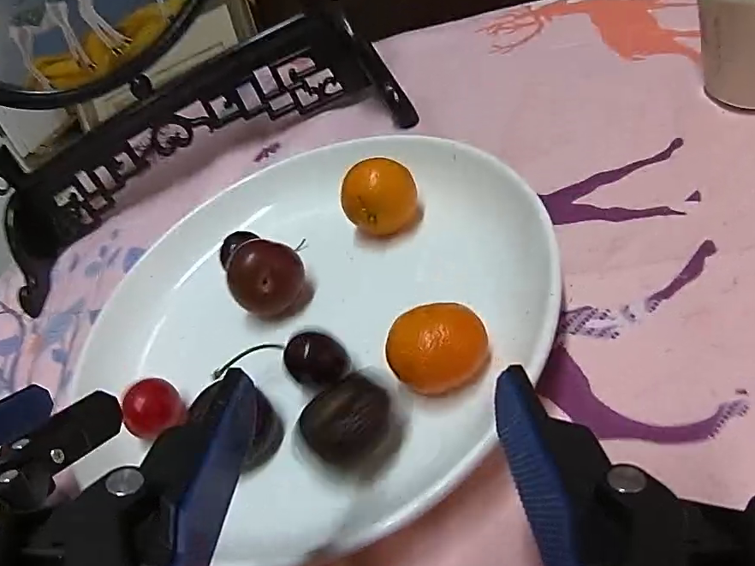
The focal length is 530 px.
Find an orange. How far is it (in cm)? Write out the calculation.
Location: (436, 344)
Opposite edges: (388, 364), (485, 331)
Apparent size = √((485 − 388)² + (364 − 331)²) = 102 px
Real size ≈ 3.8 cm
Distance from the camera = focal length × real size ÷ apparent size = 530 × 3.8 ÷ 102 = 19.7 cm
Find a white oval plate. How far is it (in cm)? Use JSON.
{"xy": [483, 244], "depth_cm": 25.1}
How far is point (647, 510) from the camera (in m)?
0.067
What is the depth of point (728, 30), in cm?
23.5
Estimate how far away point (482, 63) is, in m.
0.418
